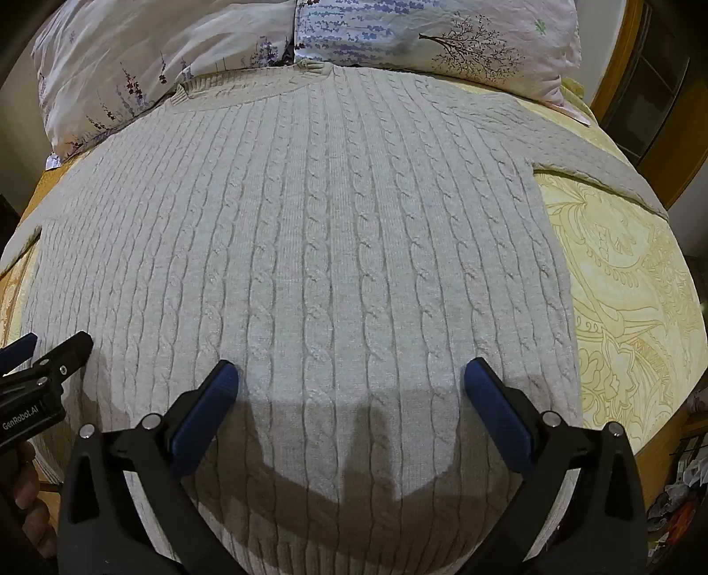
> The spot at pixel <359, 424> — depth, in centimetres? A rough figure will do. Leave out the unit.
10
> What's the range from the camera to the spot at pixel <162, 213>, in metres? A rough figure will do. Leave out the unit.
0.15
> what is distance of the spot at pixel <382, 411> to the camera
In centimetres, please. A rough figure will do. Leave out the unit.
10
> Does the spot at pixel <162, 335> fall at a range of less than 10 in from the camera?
Yes.
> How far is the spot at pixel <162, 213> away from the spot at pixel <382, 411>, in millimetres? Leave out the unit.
183
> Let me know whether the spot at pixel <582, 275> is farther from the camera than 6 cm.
Yes.
